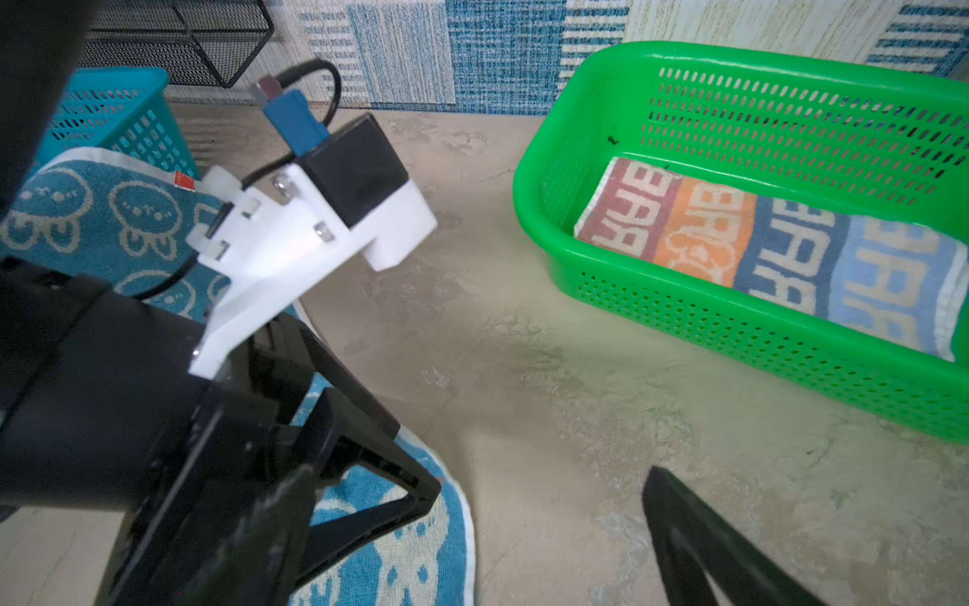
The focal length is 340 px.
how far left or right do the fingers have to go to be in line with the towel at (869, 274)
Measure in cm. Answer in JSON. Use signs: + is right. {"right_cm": 30.0}
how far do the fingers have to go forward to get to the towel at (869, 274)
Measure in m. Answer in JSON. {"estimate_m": 0.174}
